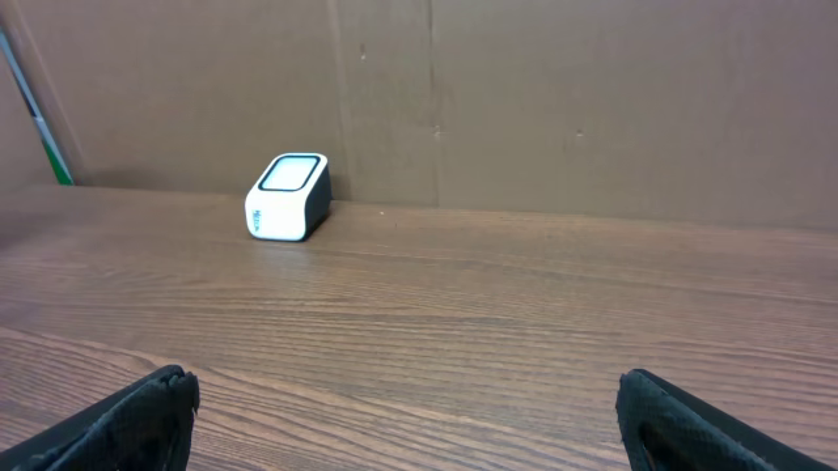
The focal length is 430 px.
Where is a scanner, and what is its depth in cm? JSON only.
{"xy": [287, 196], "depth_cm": 55.7}
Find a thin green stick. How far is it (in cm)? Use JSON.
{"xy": [38, 124], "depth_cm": 86.9}
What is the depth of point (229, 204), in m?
0.717
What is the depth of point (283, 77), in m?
0.644
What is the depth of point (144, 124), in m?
0.776
